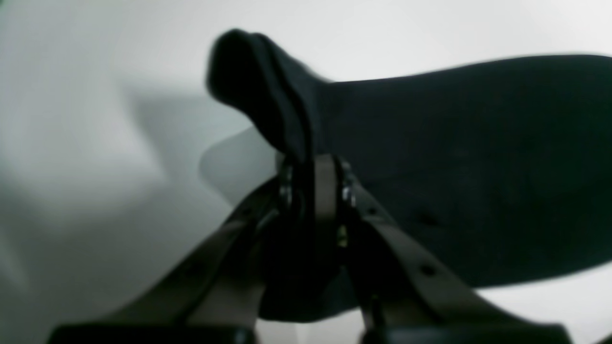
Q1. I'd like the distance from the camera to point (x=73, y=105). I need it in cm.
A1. about 20.9 centimeters

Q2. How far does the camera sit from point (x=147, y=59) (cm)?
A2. about 21.4 centimeters

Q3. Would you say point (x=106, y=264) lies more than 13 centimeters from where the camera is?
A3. yes

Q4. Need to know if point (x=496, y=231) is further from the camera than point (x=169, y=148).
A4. no

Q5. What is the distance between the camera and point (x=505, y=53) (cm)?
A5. about 19.8 centimeters

